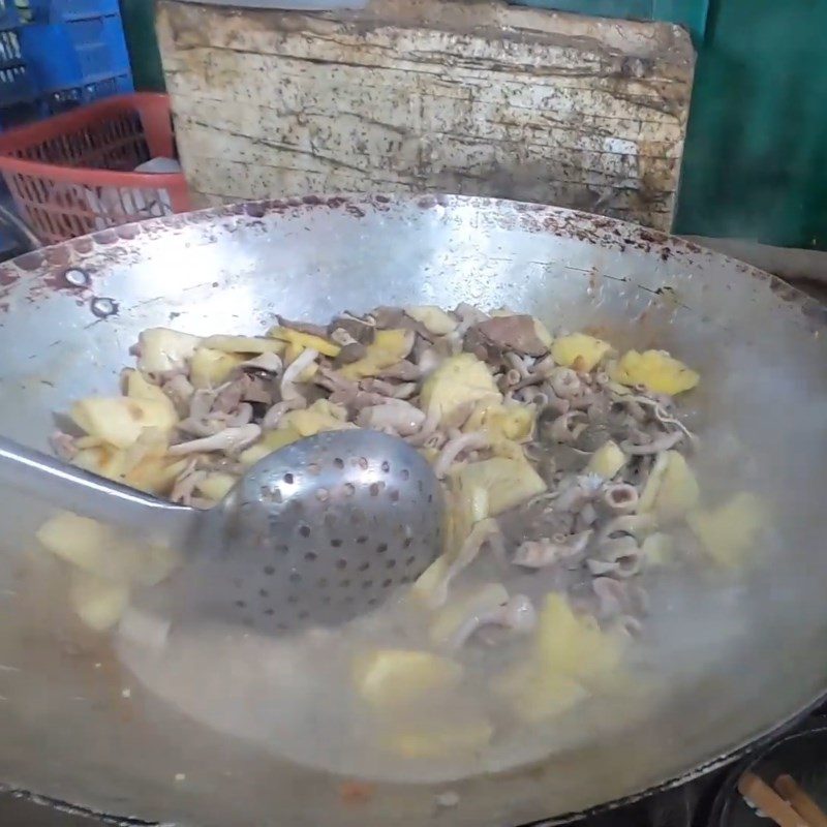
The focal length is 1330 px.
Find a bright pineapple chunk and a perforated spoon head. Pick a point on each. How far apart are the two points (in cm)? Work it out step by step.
Bright pineapple chunk: at (104, 551), depth ~ 65.4 cm
Perforated spoon head: at (317, 532), depth ~ 60.5 cm
Offset across the image ~ 10.9 cm
Depth offset = 65.4 - 60.5 = 4.9 cm
Straight-line distance = sqrt(offset across the image**2 + depth offset**2) = sqrt(10.9**2 + 4.9**2) = 12.0 cm
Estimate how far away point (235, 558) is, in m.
0.61
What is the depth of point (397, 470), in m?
0.63
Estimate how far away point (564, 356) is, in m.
0.78
